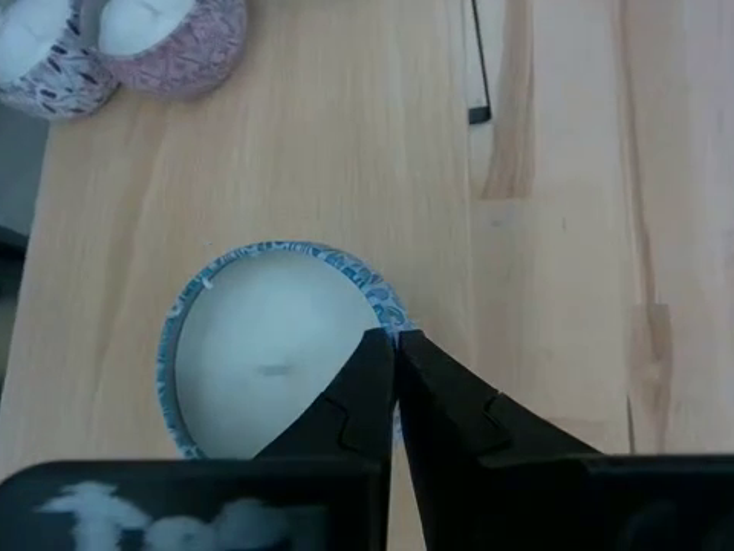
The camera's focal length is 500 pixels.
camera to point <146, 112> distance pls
roughly 218 millimeters

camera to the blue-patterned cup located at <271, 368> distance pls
roughly 120 millimeters

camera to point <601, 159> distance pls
roughly 297 millimeters

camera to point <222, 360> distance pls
roughly 123 millimeters

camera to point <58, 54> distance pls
roughly 197 millimeters

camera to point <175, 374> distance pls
roughly 123 millimeters

